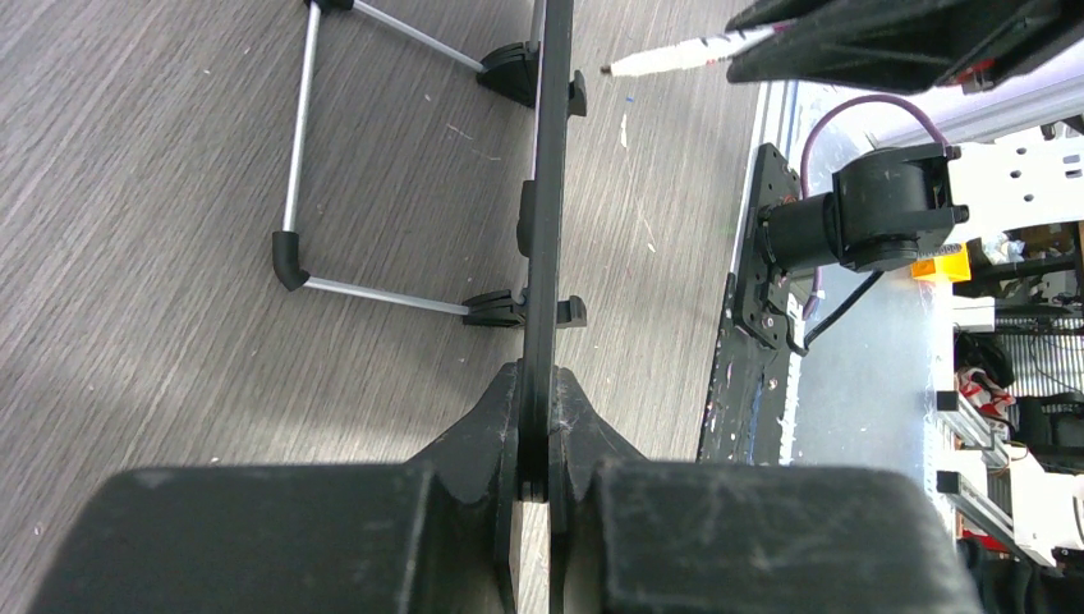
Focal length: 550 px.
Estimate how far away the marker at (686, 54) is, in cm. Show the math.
Real size ~ 6.6 cm
Edges: (603, 72), (765, 38)
Size in pixels = sqrt((765 - 603)**2 + (72 - 38)**2) = 166 px
Depth = focal length * real size / size in pixels = 550 * 6.6 / 166 = 21.9 cm
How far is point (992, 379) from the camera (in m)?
3.41
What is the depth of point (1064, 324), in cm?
308.6
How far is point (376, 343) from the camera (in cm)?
26.7
